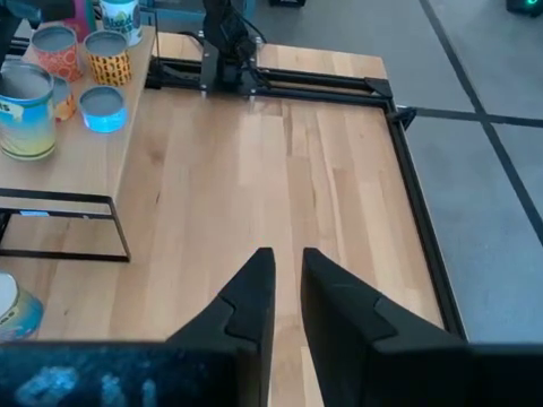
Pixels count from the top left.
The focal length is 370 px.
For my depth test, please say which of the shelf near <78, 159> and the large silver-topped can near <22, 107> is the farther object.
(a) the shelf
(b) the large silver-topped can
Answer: a
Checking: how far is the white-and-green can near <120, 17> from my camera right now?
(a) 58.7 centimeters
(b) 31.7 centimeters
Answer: a
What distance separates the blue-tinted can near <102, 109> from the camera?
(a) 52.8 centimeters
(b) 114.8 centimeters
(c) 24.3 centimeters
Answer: a
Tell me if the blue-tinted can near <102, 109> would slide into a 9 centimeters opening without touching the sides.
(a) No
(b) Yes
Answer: b
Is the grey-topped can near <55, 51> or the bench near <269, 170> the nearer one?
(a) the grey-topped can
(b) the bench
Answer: a
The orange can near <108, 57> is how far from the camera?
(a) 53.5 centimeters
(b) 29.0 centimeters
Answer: a
